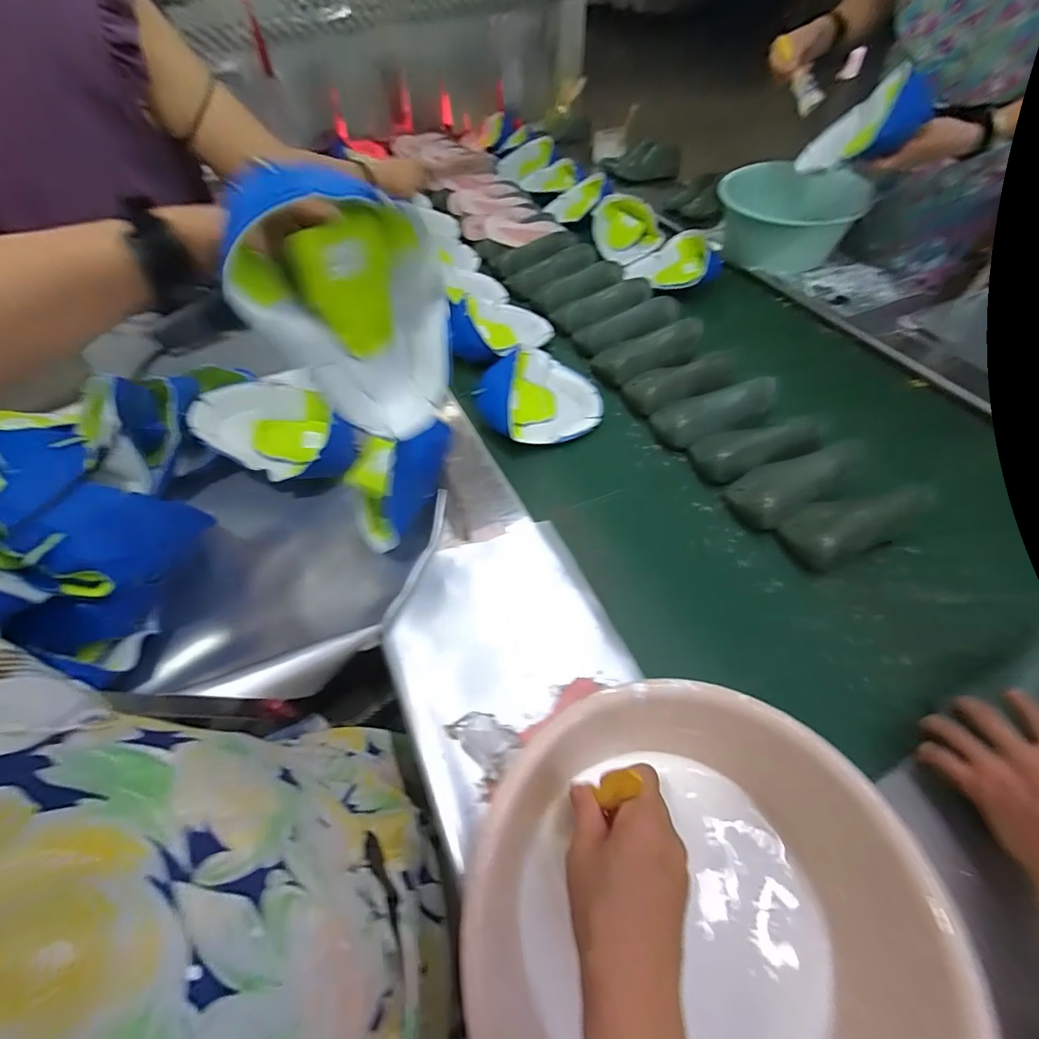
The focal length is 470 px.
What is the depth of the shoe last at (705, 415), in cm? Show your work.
Edges: (654, 436), (777, 390)
Real span ~ 22.0 cm
Span in the image = sqrt((777 - 654)**2 + (436 - 390)**2) = 131 px
Depth = focal length * real span / span in the image = 470 * 22.0 / 131 = 78.9 cm
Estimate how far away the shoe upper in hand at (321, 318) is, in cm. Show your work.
Edges: (228, 183), (447, 395)
Real span ~ 25.2 cm
Span in the image = sqrt((447 - 228)**2 + (395 - 183)**2) = 305 px
Depth = focal length * real span / span in the image = 470 * 25.2 / 305 = 38.8 cm
